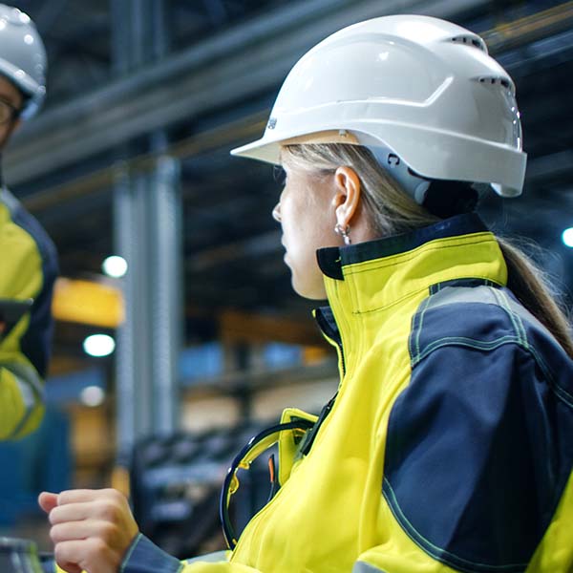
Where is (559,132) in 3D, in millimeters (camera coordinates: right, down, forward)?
(2448, -1385, 8531)

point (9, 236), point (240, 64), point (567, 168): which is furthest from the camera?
point (567, 168)

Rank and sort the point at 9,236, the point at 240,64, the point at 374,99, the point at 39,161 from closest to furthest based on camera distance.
the point at 374,99 < the point at 9,236 < the point at 240,64 < the point at 39,161

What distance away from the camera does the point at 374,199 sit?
1.35 meters

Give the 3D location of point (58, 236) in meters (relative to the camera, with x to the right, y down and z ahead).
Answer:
(-3.31, -0.73, 13.81)

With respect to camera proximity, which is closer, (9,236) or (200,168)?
(9,236)

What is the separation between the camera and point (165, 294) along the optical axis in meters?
6.61

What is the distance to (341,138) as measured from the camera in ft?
4.67

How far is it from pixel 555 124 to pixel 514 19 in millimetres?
3724

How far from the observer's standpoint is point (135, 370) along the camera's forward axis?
6.50 meters

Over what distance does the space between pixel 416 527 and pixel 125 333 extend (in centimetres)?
570

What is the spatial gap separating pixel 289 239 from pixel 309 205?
0.22 ft

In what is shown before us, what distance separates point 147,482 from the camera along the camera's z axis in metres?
5.15

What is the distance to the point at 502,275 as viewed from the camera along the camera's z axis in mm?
1288

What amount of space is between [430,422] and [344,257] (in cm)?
30

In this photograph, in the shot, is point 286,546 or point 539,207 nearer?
point 286,546

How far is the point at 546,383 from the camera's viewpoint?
44.1 inches

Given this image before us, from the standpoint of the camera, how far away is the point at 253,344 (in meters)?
17.4

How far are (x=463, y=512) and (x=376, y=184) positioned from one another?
20.2 inches

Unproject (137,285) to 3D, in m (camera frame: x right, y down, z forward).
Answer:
(-1.04, -0.01, 6.64)

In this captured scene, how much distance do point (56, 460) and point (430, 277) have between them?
6737 millimetres

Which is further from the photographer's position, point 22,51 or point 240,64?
point 240,64

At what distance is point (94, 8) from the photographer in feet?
29.6
